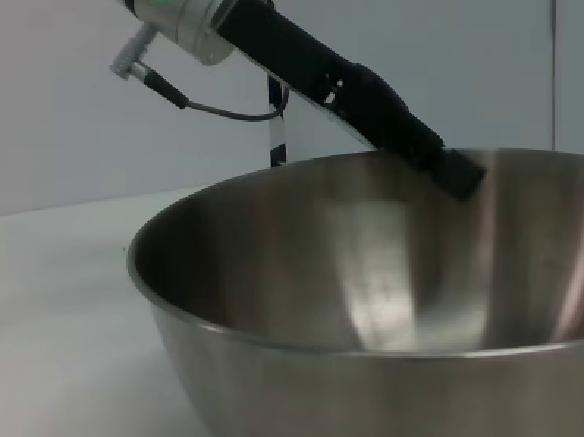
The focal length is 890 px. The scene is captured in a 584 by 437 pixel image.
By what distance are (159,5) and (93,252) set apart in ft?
1.147

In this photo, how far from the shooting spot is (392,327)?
19.18 inches

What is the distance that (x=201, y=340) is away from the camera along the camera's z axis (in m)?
0.302

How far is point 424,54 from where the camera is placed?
32.95 inches

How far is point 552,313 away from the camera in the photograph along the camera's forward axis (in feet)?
1.485

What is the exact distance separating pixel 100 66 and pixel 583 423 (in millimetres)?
735

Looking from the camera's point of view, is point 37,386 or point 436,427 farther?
point 37,386

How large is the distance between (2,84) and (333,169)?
509 mm

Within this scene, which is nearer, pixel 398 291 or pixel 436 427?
pixel 436 427

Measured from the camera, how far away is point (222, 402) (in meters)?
0.316

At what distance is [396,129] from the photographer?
0.469 m

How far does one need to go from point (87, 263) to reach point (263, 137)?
34.8 cm

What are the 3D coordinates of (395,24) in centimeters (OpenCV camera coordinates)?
(10.1, -19.1, 86.4)

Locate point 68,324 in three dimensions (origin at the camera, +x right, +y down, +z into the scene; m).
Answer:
(-0.148, 0.070, 0.605)

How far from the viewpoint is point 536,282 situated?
46.3 cm

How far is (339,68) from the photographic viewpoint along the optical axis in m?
0.462

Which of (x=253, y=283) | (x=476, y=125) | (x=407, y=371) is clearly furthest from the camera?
(x=476, y=125)
